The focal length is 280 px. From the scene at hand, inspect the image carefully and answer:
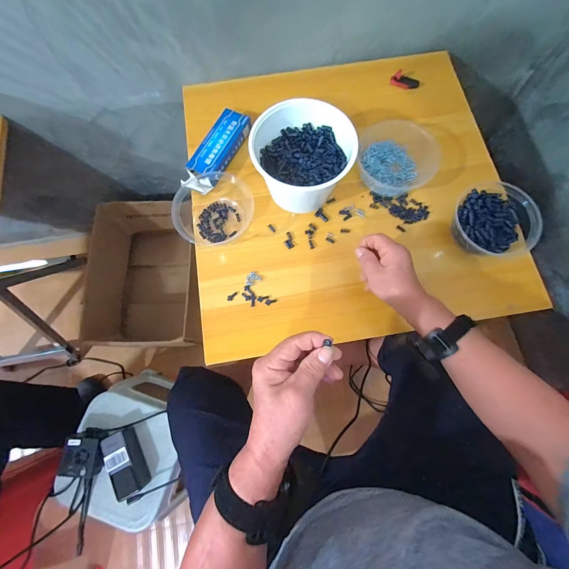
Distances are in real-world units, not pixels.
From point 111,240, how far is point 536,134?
1.256 metres

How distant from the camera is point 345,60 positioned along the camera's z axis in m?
0.620

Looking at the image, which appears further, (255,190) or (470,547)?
(255,190)

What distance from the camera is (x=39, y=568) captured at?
29.30 inches

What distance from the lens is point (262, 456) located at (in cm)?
26.1

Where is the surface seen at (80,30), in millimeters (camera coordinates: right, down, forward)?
(-353, -440, 488)

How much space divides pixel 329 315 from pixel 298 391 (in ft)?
0.777

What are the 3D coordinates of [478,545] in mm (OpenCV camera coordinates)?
(191, 257, 277)

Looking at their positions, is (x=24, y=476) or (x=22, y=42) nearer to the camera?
(x=22, y=42)

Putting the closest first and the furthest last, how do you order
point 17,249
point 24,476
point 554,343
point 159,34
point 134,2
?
point 134,2
point 159,34
point 24,476
point 554,343
point 17,249

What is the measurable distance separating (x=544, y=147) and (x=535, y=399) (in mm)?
761

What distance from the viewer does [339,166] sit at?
44.8cm

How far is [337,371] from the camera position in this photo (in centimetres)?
30.0

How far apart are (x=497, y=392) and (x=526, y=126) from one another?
804 millimetres

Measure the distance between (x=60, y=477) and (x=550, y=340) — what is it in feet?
4.311

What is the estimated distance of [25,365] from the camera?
983 mm

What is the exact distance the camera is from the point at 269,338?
18.91 inches

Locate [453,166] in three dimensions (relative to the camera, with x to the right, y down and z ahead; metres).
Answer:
(0.334, -0.233, 0.556)

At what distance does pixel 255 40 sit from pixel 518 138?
30.21 inches

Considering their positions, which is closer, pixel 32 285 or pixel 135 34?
pixel 135 34

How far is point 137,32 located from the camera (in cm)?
50.9

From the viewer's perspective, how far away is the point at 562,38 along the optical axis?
0.624m

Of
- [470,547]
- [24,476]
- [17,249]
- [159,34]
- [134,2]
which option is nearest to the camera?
[470,547]
